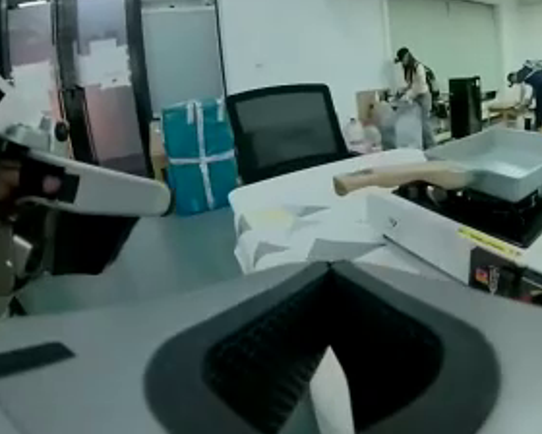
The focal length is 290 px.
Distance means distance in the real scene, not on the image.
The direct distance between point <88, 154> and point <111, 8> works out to 1.62 metres.
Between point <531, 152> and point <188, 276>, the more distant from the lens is point <188, 276>.
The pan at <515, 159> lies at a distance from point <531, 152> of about 0.03 metres.
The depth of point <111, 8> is 2.52 metres.
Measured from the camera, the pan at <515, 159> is 0.37 metres away.
